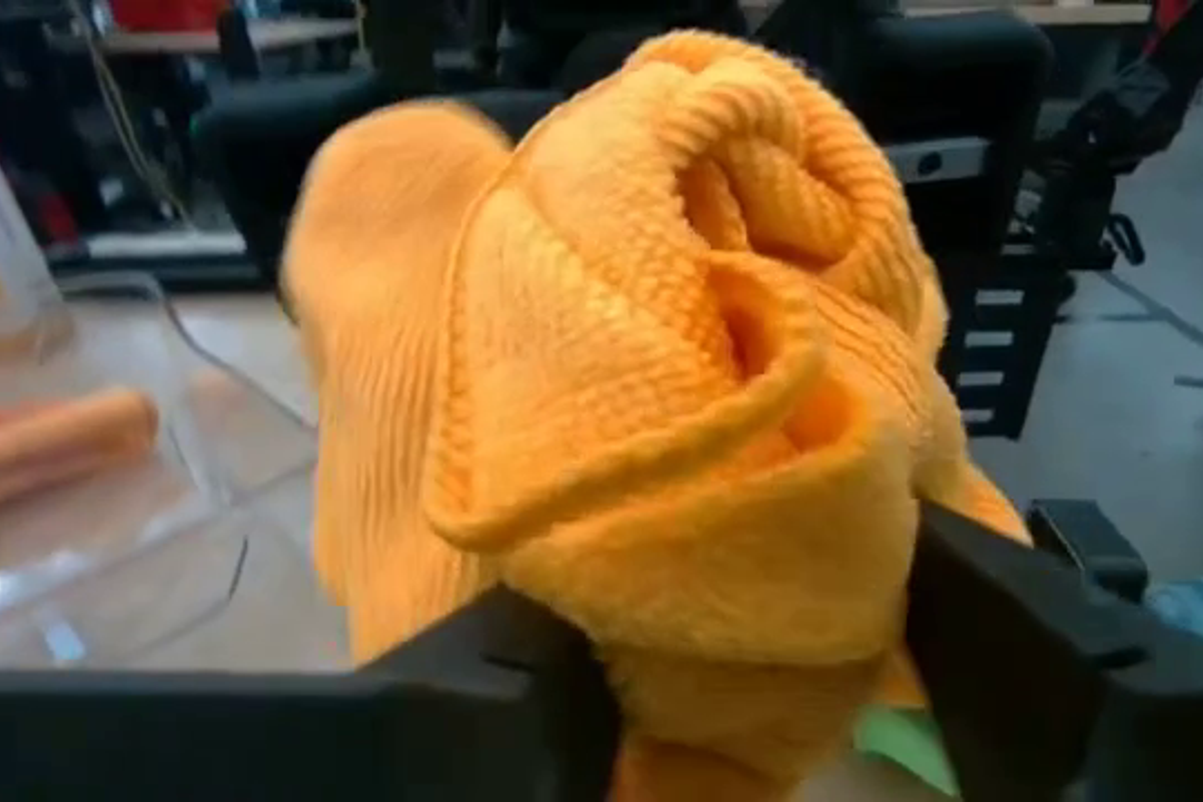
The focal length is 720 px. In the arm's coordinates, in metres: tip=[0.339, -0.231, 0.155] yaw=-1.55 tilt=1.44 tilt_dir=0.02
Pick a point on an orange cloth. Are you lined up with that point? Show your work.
Orange cloth: pixel (620, 310)
Where the gripper would land if it went straight down: (764, 534)
Error right in the picture ≈ -0.019 m
Error up in the picture ≈ -0.018 m (as if seen from straight overhead; perspective puts the point's pixel above the landing spot)
Picture right, in the arm's axes = (cos(yaw), sin(yaw)) = (cos(-1.55), sin(-1.55)) = (0.021, -1.000)
Picture up, in the arm's axes = (-sin(yaw), cos(yaw)) = (1.000, 0.021)
Move = error right × picture right + error up × picture up = -0.019 × (0.021, -1.000) + (-0.018) × (1.000, 0.021) = (-0.018, 0.019) m
New position = tip + move = (0.339, -0.231) + (-0.018, 0.019) = (0.321, -0.212) m
Length of the move = √((-0.018)² + 0.019²) = 0.026 m
Lined up (within 0.02 m)? 0.026 ≥ 0.02, so no
